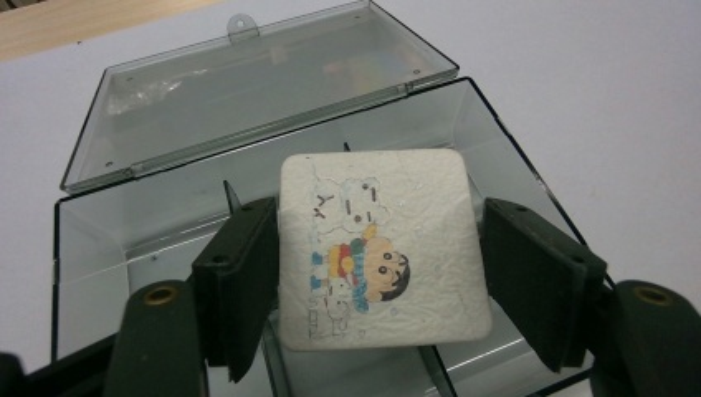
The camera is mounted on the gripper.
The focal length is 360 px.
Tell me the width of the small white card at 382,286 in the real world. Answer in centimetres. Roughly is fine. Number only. 5
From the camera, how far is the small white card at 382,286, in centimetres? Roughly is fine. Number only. 9
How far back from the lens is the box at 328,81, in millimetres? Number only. 221
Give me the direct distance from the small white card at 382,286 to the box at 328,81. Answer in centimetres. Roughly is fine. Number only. 16
